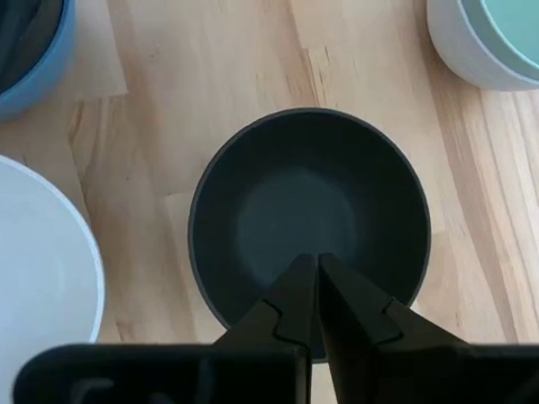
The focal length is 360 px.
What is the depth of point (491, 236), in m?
0.335
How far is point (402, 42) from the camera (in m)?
0.323
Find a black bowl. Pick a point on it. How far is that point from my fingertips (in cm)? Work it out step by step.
Where the fingertips would meet: pixel (320, 267), depth ≈ 10.9 cm
Black bowl: pixel (309, 190), depth ≈ 27.1 cm
Forward = object depth − fingertip depth = 27.1 − 10.9 = 16.2 cm
Right of the fingertips ≈ 0.7 cm
Down from the fingertips ≈ -3.0 cm
Total distance = √(forward² + right² + down²) = √(16.2² + 0.7² + (-3.0)²) = 16.5 cm
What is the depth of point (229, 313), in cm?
20.8
